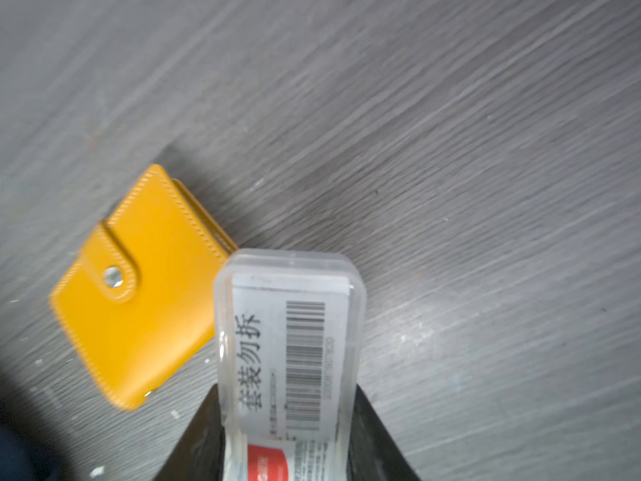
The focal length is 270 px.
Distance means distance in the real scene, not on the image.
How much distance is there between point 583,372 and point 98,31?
27.8cm

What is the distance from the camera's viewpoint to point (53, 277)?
151mm

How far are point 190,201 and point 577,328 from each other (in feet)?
0.600

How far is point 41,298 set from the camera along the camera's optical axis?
0.505 ft

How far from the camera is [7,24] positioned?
0.429ft

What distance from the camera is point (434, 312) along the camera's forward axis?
0.134 m

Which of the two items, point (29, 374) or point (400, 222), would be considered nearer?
point (400, 222)

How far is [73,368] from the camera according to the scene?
0.527ft

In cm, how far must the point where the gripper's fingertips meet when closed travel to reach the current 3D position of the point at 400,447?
8.9

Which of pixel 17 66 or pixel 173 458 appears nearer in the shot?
pixel 173 458

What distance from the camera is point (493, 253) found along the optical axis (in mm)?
129

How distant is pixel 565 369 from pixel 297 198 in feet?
0.459

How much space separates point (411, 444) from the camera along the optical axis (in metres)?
0.145

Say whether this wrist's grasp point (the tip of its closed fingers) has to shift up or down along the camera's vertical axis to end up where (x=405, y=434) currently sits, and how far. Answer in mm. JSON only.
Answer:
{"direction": "down", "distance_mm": 42}

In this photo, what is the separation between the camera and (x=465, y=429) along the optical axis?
0.463ft

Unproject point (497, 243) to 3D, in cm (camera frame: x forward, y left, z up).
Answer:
(12.8, -7.6, -0.1)

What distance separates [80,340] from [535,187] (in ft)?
0.766

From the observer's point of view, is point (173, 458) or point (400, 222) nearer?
point (173, 458)

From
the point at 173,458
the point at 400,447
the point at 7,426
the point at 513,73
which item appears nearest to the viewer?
the point at 173,458

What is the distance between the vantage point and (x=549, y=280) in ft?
0.423

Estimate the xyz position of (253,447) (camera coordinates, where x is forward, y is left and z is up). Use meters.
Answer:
(0.075, 0.019, -0.055)

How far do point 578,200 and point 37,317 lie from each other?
0.299 meters

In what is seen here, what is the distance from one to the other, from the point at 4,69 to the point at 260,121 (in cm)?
15.8

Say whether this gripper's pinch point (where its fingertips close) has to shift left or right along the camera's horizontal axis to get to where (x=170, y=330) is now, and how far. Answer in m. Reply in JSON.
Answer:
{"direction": "left", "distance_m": 0.062}

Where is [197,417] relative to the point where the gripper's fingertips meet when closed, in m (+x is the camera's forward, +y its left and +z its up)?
(-0.020, 0.023, 0.003)

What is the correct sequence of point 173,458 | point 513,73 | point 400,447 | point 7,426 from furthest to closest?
1. point 7,426
2. point 400,447
3. point 513,73
4. point 173,458

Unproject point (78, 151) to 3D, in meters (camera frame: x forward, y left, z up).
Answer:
(0.138, 0.138, 0.048)
